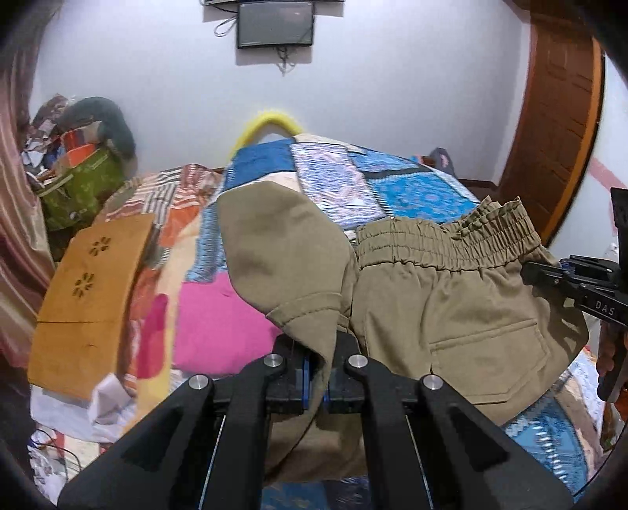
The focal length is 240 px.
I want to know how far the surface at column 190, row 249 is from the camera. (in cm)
45.9 cm
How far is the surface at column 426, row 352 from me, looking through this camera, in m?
0.129 m
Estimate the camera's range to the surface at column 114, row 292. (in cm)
36.2 cm
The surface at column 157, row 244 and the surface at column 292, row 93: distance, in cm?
109.8 cm
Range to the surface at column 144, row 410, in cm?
19.2 cm
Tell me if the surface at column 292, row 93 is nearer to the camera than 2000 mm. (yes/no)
yes
